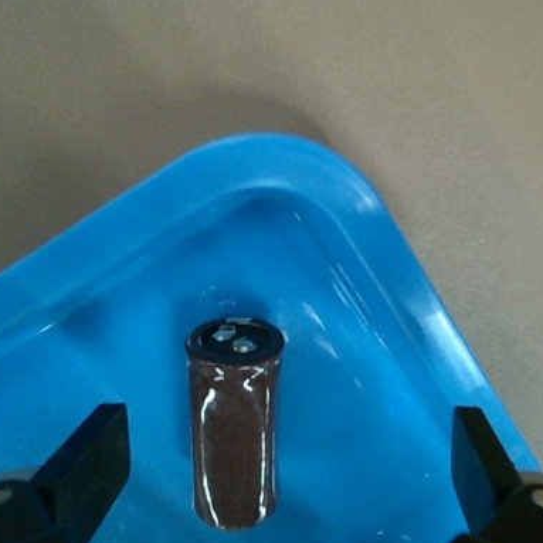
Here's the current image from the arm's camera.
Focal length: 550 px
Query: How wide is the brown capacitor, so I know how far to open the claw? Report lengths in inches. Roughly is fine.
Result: Roughly 1 inch.
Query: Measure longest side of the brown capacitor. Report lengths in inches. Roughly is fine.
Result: Roughly 3 inches.
